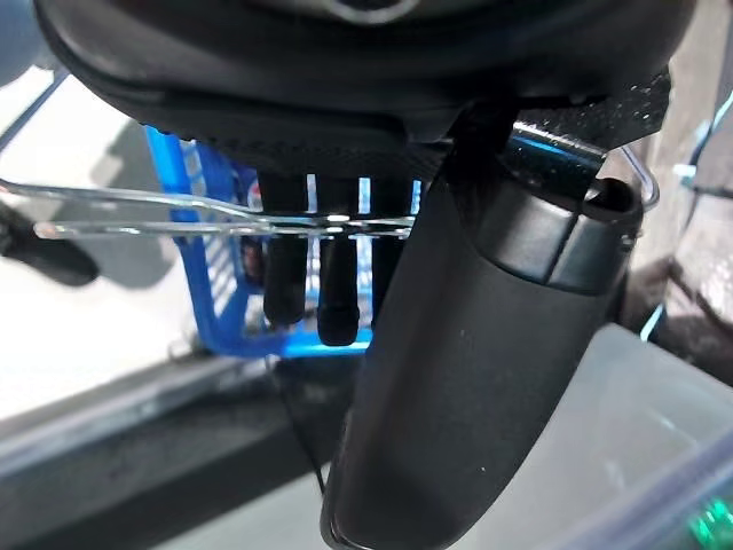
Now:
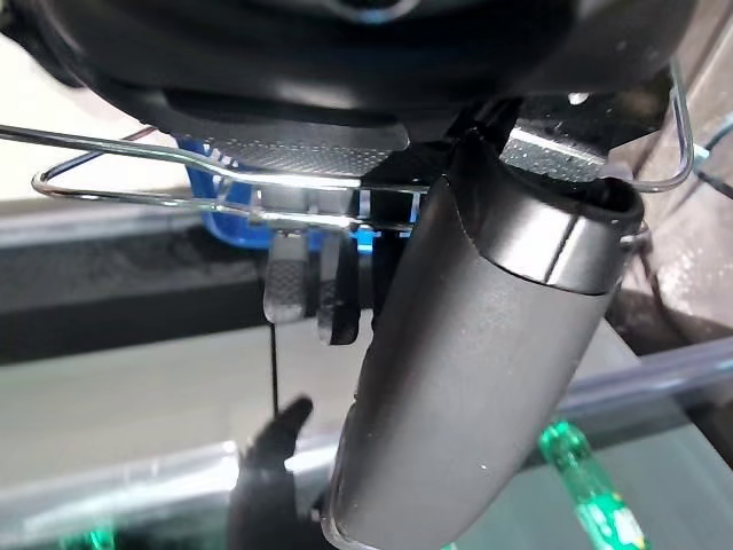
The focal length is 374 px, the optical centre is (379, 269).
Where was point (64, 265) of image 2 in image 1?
[82, 472]
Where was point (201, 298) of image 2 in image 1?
[238, 468]
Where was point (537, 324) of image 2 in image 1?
moved
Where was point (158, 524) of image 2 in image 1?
out of view
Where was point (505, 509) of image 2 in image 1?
out of view
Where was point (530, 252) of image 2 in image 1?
moved
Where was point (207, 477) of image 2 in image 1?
out of view
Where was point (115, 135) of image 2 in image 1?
[125, 313]
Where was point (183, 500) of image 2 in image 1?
out of view
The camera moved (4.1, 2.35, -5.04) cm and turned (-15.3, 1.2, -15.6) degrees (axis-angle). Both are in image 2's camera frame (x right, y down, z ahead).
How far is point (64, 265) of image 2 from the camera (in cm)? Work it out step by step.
In image 1: (82, 472)
Lens distortion: small
Corrected for the turn = (82, 472) rotated by (15.3, -1.2, 15.6) degrees = (63, 280)
Disparity in y = 280 - 265 = 15 px
Pixels from centre = 280 - 269 = 11 px
Depth = (focal length * move down - pixels from centre * move ahead) / disparity = (374 * 2.35 - 11 * (-5.04)) / 15 = (878.9 - (-55.44)) / 15 = 934.34 / 15 = 62.3 cm
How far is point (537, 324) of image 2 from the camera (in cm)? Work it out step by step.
In image 1: it moved, so can't triangulate
Depth by eye ≈ 7.7 cm
